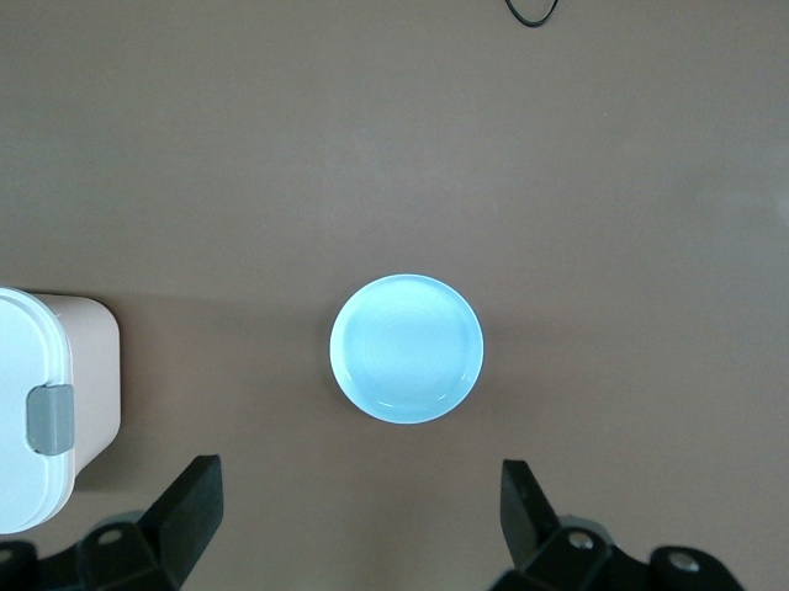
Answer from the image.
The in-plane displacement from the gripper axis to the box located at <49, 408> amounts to 310 mm left and 75 mm down.
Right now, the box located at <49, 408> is 420 mm from the gripper tips.
